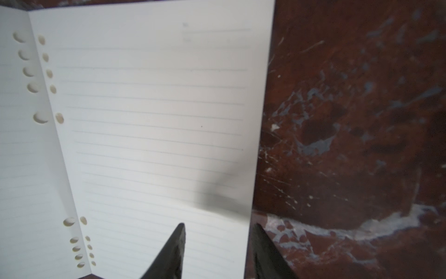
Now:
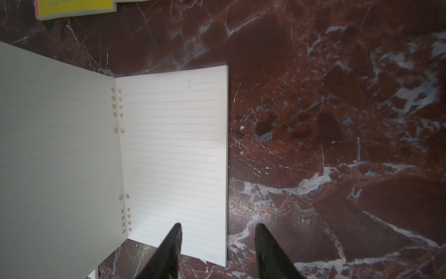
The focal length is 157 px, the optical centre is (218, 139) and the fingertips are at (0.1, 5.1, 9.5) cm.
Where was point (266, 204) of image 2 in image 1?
[300, 248]
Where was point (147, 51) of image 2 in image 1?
out of view
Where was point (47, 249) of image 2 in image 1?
out of view
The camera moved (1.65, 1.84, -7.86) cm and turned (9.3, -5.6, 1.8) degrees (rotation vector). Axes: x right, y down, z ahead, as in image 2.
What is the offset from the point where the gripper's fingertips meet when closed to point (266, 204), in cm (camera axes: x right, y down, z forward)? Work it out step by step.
Match in image 1: (300, 248)
Lens distortion: small
Without the rotation = (300, 248) rotated by (-9.3, 5.6, -1.8) degrees = (340, 297)
Shift in y = 297 - 204 = 93 px
Pixels from centre = 297 - 139 = 158 px
Depth = (focal length × move down - pixels from centre × move ahead) / shift = (157 × 1.84 - 158 × (-7.86)) / 93 = (288.88 - (-1241.88)) / 93 = 1530.76 / 93 = 16.5 cm
Right of the camera ≈ 5.1 cm
Down from the camera ≈ 6.4 cm
Offset = (right, down, depth) - fingertips = (5.1, 6.4, 16.5) - (0.1, 5.1, 9.5) = (5.0, 1.3, 7.0) cm
Between the fingers? no
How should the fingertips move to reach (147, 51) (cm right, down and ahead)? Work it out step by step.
Match in image 1: out of view, so can't triangulate
Depth ≈ 18.8 cm
Right of the camera ≈ -8.5 cm
Down from the camera ≈ -9.9 cm
Offset = (right, down, depth) - fingertips = (-8.5, -9.9, 18.8) - (0.1, 5.1, 9.5) = (-8.6, -15.0, 9.3) cm
Between the fingers? no
